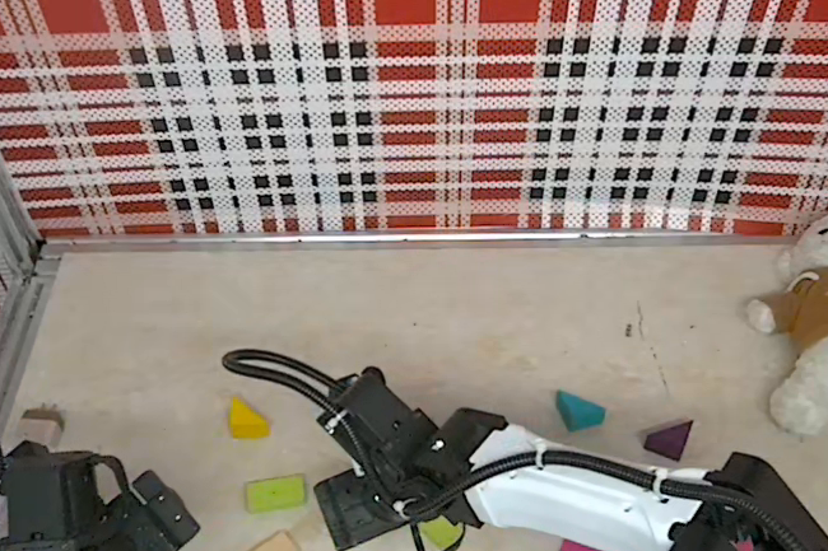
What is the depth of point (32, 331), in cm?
116.5
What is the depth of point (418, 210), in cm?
126.9
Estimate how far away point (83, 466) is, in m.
0.659
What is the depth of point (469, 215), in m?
1.286
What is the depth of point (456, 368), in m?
1.108
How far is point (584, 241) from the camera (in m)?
1.302
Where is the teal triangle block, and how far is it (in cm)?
(580, 414), 104.7 cm
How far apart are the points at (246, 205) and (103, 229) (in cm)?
20.5
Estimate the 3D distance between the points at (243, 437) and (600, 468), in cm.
55.0
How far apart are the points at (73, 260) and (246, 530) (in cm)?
48.4
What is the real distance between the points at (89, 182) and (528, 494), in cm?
83.0
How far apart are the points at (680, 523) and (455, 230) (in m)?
0.787
